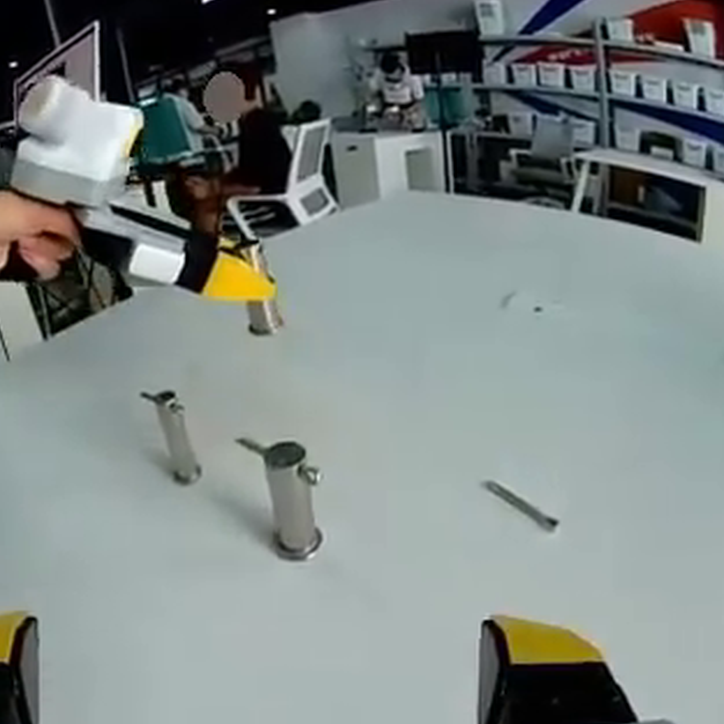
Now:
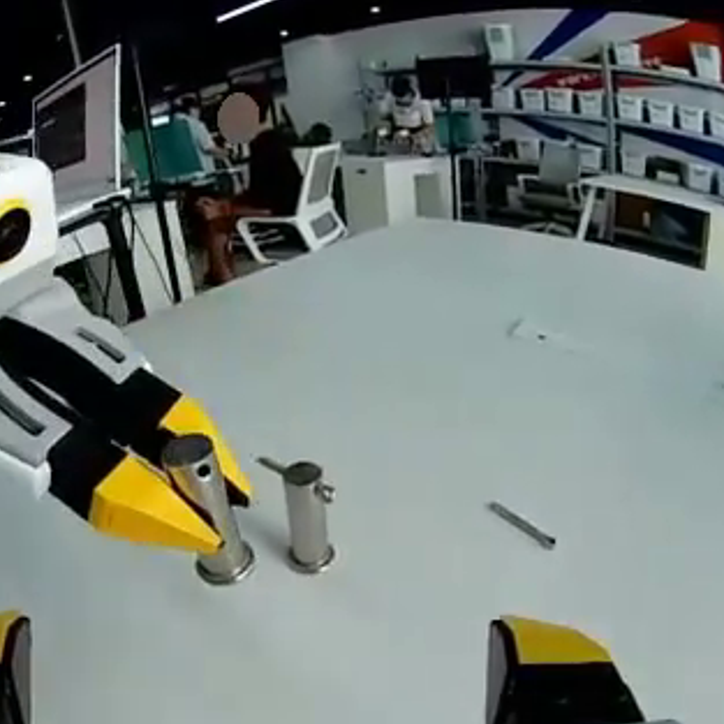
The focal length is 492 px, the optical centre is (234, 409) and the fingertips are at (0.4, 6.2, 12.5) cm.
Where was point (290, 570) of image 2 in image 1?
[276, 555]
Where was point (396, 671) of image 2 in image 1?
[387, 662]
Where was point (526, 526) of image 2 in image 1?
[525, 506]
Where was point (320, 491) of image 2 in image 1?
[304, 473]
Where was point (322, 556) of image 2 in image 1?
[309, 541]
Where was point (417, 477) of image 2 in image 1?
[409, 455]
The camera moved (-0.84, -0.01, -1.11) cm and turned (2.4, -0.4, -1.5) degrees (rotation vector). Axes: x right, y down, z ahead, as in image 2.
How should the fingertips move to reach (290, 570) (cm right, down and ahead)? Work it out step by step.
In image 1: (276, 555)
Lens distortion: small
Without the rotation = (276, 555) rotated by (-2.4, 0.4, 1.5) degrees = (276, 579)
Shift in x = 276 - 290 = -14 px
Pixels from centre = 276 - 234 = 42 px
Depth = (focal length · move right - pixels from centre · move ahead) / shift = (492 · (-0.84) - 42 · (-1.11)) / (-14) = (-413.28 - (-46.62)) / (-14) = -366.66 / (-14) = 26.2 cm
Right of the camera ≈ 3.1 cm
Down from the camera ≈ 8.9 cm
Offset = (right, down, depth) - fingertips = (3.1, 8.9, 26.2) - (0.4, 6.2, 12.5) = (2.7, 2.7, 13.7) cm
If I closed now, would that point be between the fingertips? no
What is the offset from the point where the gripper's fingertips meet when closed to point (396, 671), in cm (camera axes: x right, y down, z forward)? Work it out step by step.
In image 1: (387, 662)
Lens distortion: too large to triangulate
Depth ≈ 19.7 cm
Right of the camera ≈ 7.6 cm
Down from the camera ≈ 12.2 cm
Offset = (right, down, depth) - fingertips = (7.6, 12.2, 19.7) - (0.4, 6.2, 12.5) = (7.2, 6.0, 7.2) cm
If I closed now, would that point be between the fingertips? no
